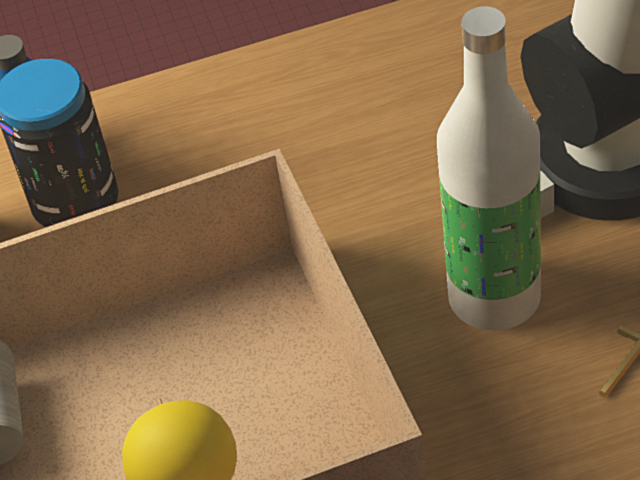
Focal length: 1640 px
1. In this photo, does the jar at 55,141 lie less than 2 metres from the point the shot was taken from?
yep
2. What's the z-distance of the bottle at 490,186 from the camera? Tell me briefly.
The camera is 1.20 metres from the bottle at 490,186.
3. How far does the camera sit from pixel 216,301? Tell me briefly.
About 1.38 metres from the camera.
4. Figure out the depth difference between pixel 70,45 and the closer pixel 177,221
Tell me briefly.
1.21 metres, approximately.
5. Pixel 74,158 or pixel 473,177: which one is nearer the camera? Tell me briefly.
Pixel 473,177 sits closer.
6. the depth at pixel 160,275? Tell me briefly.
1.37 metres from the camera.
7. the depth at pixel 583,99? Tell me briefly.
It's 1.29 metres away.
